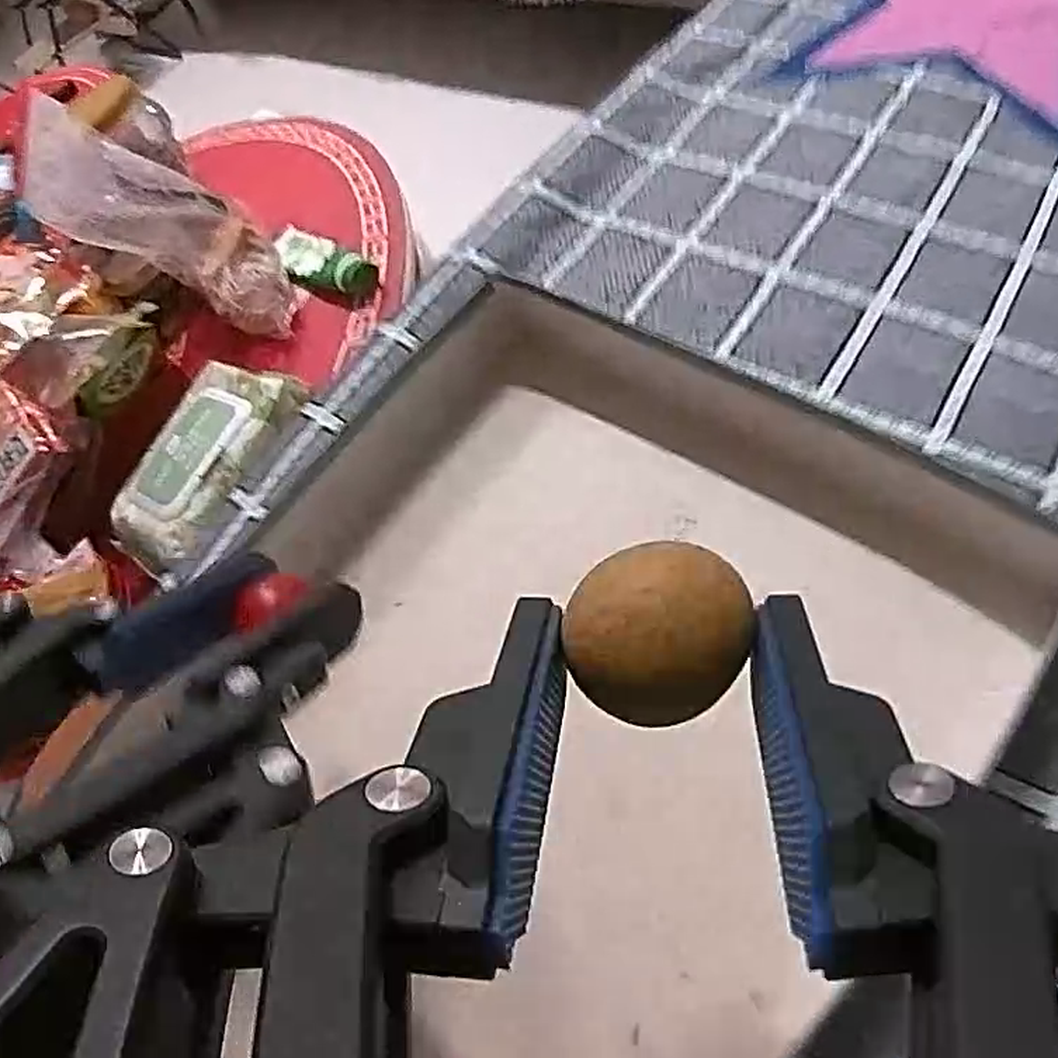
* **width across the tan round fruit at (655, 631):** 0.03 meters
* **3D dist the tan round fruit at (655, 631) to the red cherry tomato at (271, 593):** 0.13 meters
